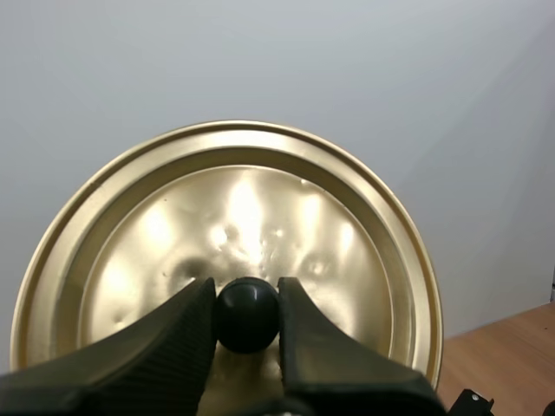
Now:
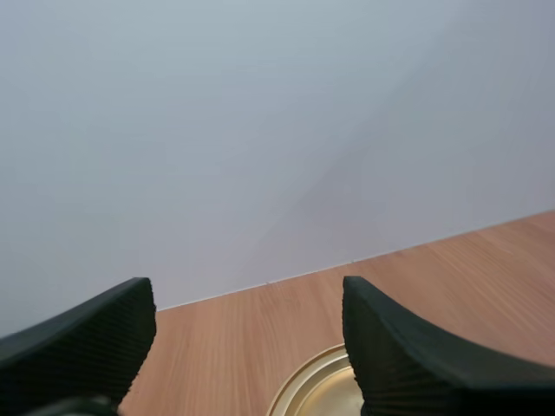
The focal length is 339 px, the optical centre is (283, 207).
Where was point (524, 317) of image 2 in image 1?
out of view
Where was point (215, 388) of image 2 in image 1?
out of view
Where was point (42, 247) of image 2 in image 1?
out of view
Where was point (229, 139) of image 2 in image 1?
hidden
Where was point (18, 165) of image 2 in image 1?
out of view
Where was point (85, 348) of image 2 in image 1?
on the gripper
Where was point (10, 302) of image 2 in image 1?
out of view
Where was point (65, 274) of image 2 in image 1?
out of view
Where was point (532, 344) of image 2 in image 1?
out of view
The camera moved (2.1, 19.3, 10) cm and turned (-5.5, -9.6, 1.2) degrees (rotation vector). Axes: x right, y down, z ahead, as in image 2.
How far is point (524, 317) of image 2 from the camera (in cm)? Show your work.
Same point in image 1: out of view, so can't triangulate
Estimated depth ≈ 36.9 cm
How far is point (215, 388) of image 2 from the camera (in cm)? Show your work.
Same point in image 1: out of view, so can't triangulate
Estimated depth ≈ 37.3 cm
